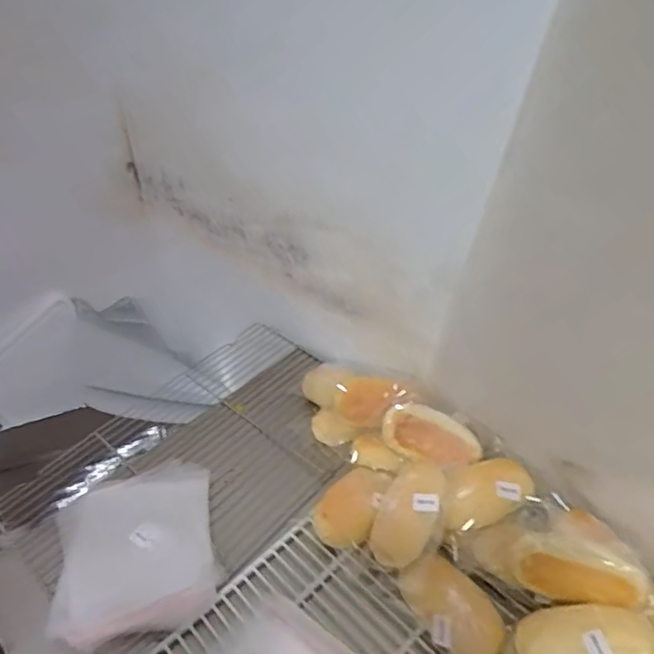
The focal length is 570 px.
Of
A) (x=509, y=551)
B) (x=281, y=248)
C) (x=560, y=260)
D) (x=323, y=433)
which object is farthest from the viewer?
(x=281, y=248)

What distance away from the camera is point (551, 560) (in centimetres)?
64.1

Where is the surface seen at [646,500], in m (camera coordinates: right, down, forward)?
(0.329, 0.178, 0.611)

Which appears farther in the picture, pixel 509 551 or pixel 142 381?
pixel 142 381

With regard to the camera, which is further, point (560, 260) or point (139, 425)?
point (139, 425)

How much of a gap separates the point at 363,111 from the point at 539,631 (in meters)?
0.629

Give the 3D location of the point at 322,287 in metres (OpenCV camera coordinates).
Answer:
(-0.008, -0.065, 0.938)

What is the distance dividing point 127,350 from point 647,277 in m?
0.928

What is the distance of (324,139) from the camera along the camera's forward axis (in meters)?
0.775

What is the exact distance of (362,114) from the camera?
74.4cm

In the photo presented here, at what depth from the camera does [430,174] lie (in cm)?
90.3

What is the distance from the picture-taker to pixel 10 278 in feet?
3.656

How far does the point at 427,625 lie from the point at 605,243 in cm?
44.5

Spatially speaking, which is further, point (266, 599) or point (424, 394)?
point (424, 394)

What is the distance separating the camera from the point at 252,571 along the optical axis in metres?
0.717

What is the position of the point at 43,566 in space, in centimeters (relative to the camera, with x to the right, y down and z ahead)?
(-35.2, 29.7, 71.5)

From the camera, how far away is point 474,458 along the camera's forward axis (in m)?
0.758

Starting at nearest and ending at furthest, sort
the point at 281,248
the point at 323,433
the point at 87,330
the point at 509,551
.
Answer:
the point at 509,551
the point at 323,433
the point at 281,248
the point at 87,330

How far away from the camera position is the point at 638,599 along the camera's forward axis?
606mm

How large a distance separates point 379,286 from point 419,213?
0.199 meters

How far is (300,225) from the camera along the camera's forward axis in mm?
893

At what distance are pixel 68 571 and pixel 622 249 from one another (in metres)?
0.709

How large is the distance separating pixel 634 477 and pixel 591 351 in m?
0.152
